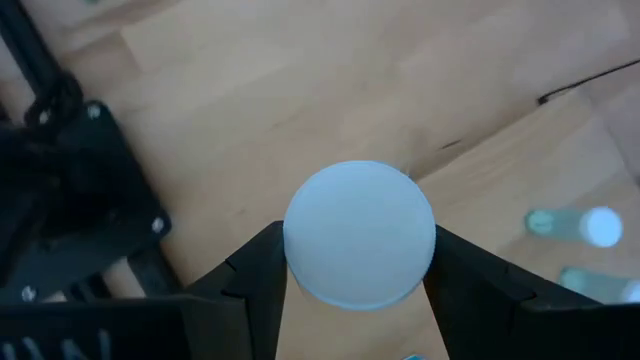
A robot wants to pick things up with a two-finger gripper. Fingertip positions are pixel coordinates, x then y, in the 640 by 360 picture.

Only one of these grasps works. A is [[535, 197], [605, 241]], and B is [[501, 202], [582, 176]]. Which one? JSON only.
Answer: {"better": "A", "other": "misses"}

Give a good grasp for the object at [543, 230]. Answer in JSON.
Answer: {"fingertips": [[566, 255], [568, 193]]}

